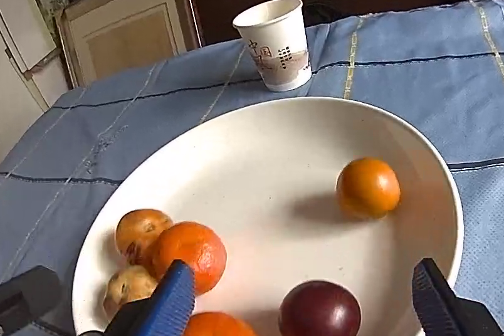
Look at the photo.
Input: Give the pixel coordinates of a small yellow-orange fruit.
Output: (367, 187)
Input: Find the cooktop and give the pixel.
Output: not in this picture
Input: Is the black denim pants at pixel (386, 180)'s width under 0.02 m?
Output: not visible
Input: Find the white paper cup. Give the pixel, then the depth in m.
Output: (277, 43), 0.365 m
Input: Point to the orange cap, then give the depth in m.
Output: can't see any orange cap
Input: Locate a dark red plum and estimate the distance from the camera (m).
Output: (320, 320), 0.166 m
